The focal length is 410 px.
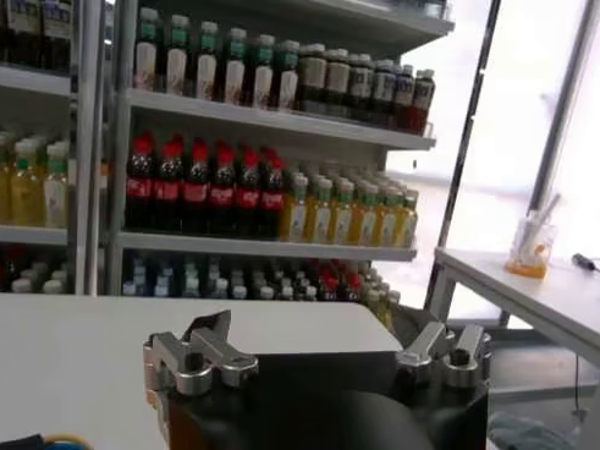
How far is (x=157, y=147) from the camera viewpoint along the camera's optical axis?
128.5 cm

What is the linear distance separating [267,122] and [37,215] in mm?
615

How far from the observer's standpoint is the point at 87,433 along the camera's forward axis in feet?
1.085

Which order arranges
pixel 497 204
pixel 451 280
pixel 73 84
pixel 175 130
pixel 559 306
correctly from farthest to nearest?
pixel 497 204 → pixel 175 130 → pixel 451 280 → pixel 73 84 → pixel 559 306

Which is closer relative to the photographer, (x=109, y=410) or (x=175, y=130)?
(x=109, y=410)

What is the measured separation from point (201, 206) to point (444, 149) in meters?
1.203

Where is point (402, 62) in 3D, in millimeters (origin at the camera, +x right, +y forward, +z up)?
(414, 1634, 653)

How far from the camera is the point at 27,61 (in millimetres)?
948

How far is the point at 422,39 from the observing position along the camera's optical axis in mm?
1297

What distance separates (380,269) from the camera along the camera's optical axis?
6.128ft

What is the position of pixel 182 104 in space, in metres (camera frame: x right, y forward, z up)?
(-0.292, 1.013, 0.299)

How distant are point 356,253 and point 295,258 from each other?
28.4 cm

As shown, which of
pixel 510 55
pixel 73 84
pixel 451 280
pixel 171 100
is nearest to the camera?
pixel 73 84

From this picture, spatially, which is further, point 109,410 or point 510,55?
point 510,55

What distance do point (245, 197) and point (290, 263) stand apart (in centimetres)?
38.9

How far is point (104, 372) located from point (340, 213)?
2.858 feet

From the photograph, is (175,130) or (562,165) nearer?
(175,130)

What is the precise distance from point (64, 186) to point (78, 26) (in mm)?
368

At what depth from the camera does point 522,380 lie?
199.3 centimetres

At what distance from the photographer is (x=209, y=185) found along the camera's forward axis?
1103mm

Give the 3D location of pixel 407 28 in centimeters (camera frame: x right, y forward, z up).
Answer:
(32.2, 121.0, 58.6)

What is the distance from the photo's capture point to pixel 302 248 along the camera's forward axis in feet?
3.826

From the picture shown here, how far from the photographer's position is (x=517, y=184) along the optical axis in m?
2.116
